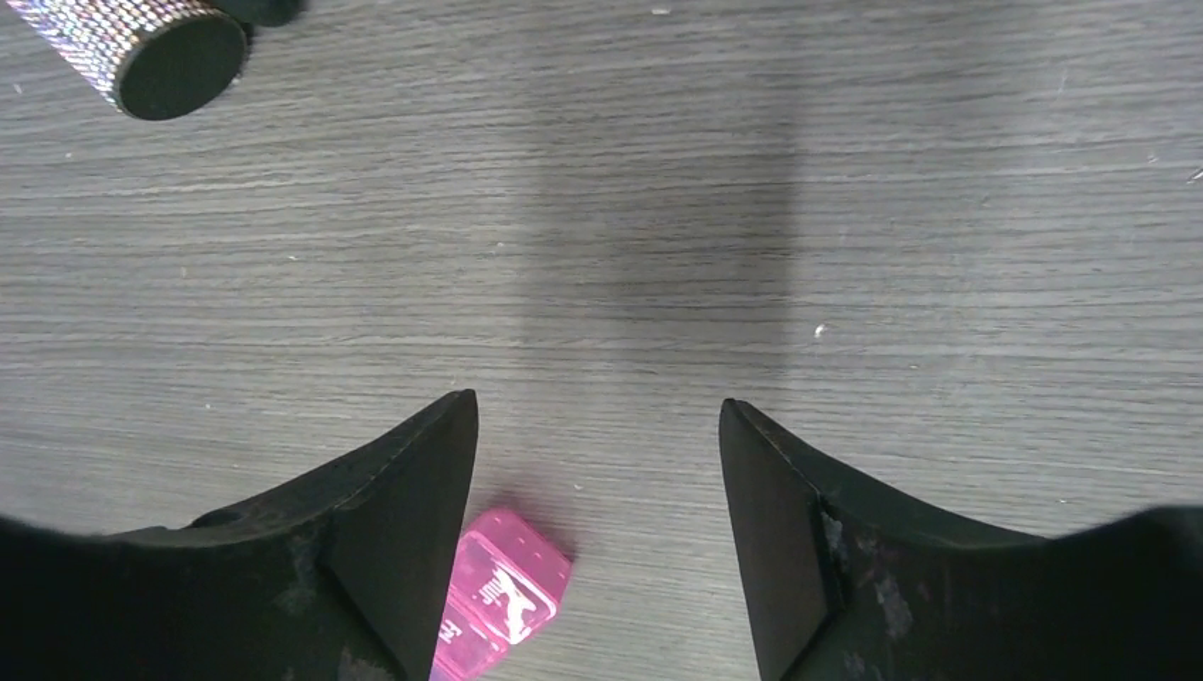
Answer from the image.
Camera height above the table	0.17 m
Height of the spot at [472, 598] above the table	0.02 m
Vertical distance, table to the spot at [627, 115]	0.00 m
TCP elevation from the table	0.04 m
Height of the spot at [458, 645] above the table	0.02 m
